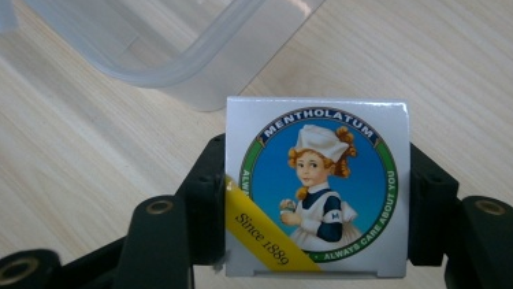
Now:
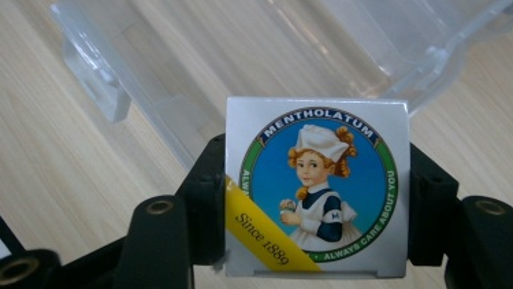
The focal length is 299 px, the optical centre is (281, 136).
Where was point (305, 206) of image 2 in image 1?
moved
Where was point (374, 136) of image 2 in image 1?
moved
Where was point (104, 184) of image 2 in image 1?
[33, 130]
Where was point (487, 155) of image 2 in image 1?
[479, 15]
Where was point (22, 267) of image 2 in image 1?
on the gripper
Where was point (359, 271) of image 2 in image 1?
on the gripper
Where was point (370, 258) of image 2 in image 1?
moved
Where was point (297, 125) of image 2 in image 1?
moved
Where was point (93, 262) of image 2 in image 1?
on the gripper
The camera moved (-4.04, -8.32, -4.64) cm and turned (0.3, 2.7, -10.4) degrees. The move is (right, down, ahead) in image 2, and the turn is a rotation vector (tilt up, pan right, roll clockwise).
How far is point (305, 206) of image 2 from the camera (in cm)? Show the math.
Match in image 1: it moved, so can't triangulate
Estimated depth ≈ 7.7 cm
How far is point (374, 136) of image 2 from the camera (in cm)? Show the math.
Match in image 1: it moved, so can't triangulate
Estimated depth ≈ 7.9 cm
